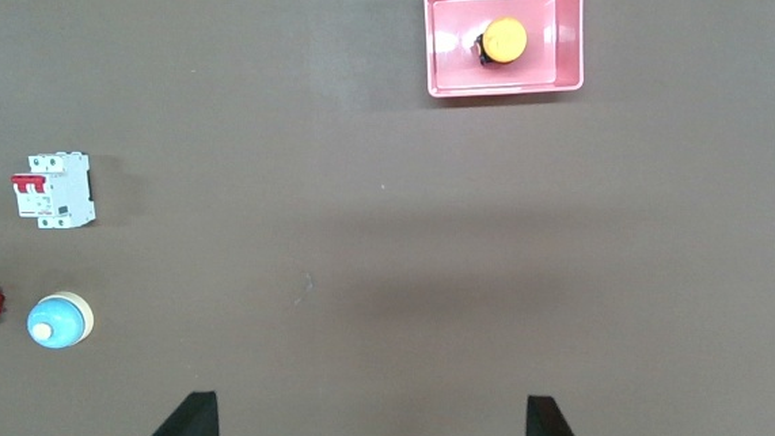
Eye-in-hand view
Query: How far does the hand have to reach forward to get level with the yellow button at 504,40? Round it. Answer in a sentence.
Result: The forward distance from the fingertips along the gripper's pointing direction to the yellow button at 504,40 is 13 inches.
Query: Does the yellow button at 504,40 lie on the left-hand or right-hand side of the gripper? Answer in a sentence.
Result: In this image, the yellow button at 504,40 sits on the gripper's right.
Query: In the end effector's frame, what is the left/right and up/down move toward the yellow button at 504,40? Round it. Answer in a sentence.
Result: To center the yellow button at 504,40 on the tool axis, the gripper moves 4 inches to the right and 7 inches up.
